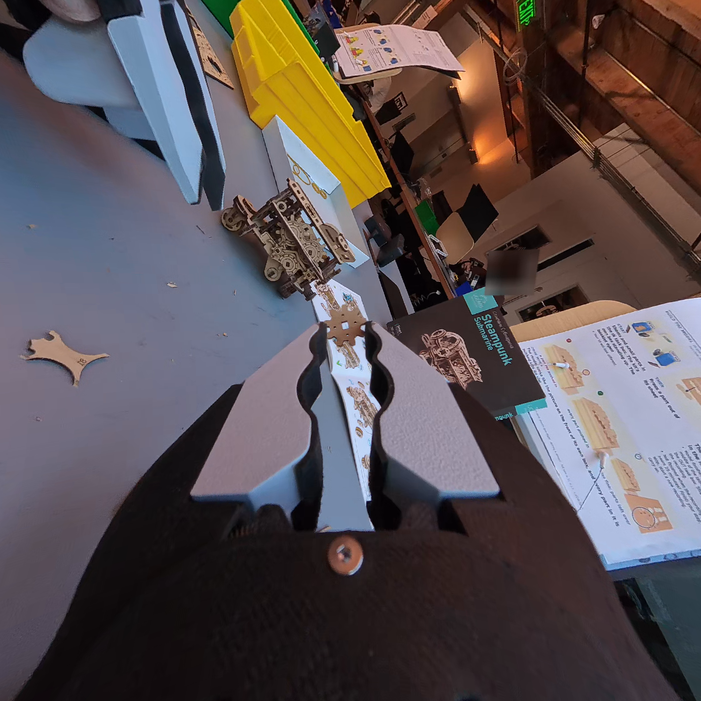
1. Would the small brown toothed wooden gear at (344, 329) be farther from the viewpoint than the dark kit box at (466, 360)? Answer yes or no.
No.
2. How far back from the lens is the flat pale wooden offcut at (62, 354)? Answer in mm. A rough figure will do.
137 millimeters.
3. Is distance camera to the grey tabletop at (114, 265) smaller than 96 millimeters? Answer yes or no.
No.
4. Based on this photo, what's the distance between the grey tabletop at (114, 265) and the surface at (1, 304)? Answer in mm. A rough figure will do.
58 millimeters.
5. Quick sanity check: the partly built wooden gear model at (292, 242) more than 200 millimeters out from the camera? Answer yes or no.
Yes.
